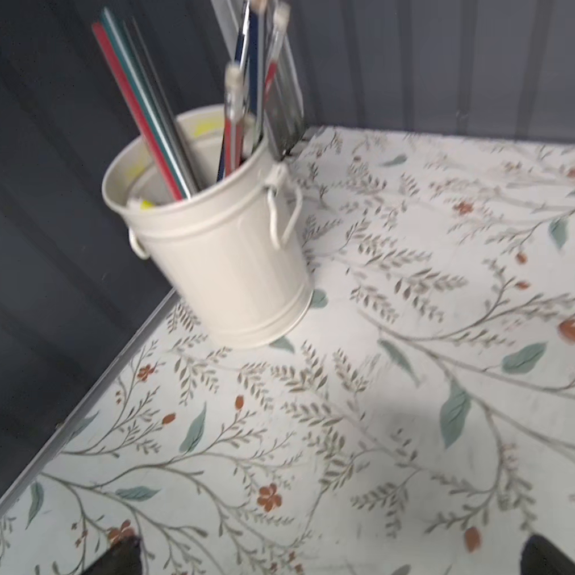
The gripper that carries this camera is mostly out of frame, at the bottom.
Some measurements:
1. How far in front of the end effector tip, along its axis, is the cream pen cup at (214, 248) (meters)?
About 0.150 meters
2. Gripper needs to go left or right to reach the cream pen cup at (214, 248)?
Left
